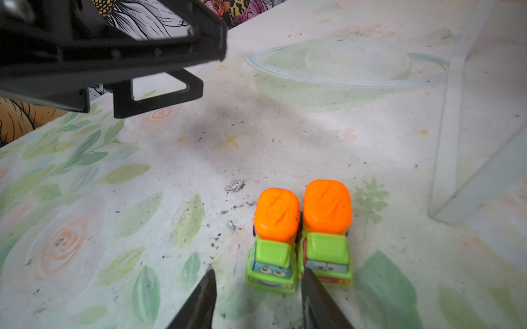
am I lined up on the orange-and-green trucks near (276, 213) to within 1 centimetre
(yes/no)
No

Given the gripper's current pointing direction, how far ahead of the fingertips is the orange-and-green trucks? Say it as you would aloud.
Two centimetres

